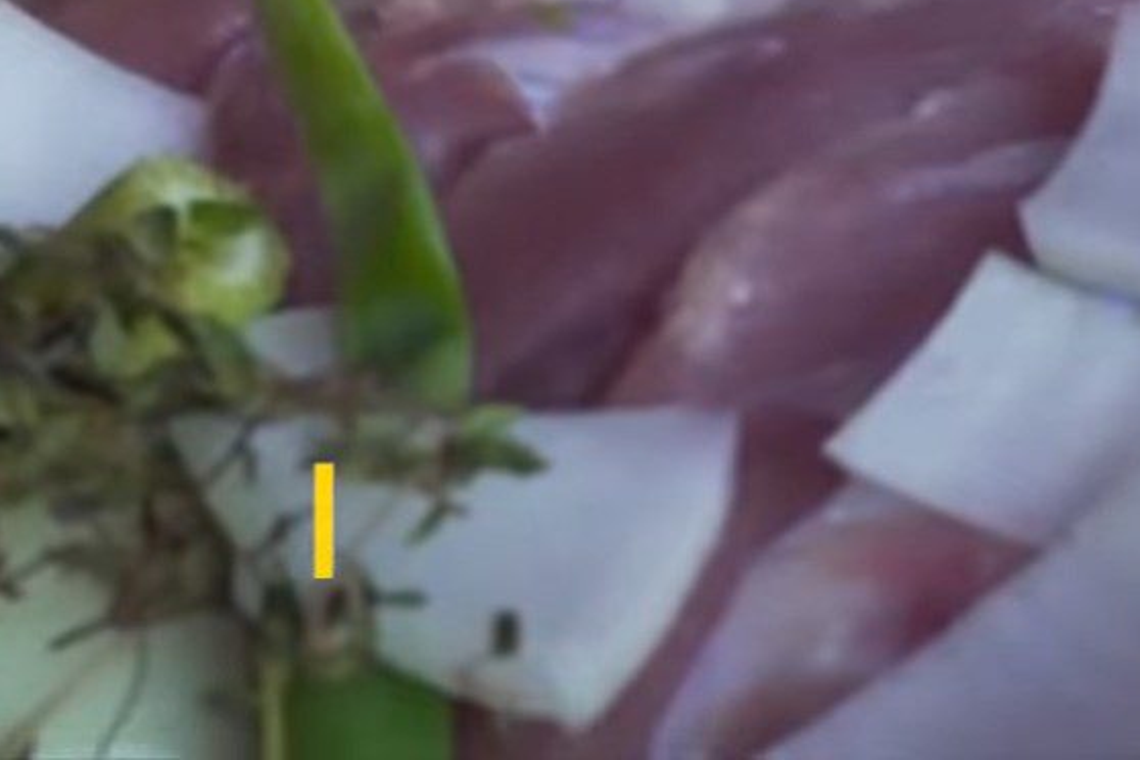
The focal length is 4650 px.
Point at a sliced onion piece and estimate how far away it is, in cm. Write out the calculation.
Pixel: (501, 546)
Endpoints: (215, 513), (701, 562)
Size in pixels = √((701 - 215)² + (562 - 513)²) = 488 px
Actual size ≈ 5.3 cm
Distance from the camera = focal length · actual size / size in pixels = 4650 · 5.3 / 488 = 50.5 cm
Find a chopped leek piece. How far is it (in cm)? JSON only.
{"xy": [348, 139], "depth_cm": 53.9}
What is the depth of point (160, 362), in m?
0.497
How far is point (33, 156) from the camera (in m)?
0.570
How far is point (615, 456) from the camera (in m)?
0.514
